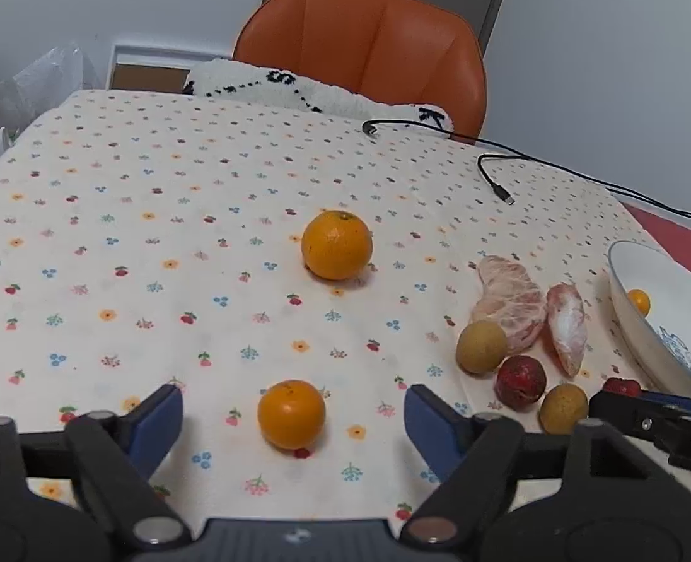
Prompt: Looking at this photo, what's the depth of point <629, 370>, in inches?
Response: ~11.0 inches

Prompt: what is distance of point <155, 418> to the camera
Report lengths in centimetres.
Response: ~12.0 centimetres

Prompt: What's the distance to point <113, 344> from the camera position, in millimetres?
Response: ~179 millimetres

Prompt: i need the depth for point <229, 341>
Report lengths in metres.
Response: ~0.202 metres

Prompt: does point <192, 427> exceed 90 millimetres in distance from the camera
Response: yes

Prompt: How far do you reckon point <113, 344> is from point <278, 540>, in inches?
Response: ~5.9 inches

